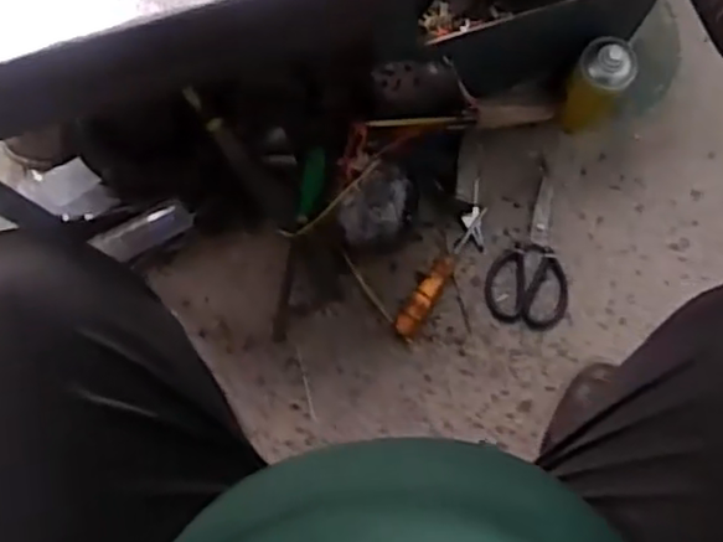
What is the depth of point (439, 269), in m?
1.00
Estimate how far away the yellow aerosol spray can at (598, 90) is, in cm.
99.1
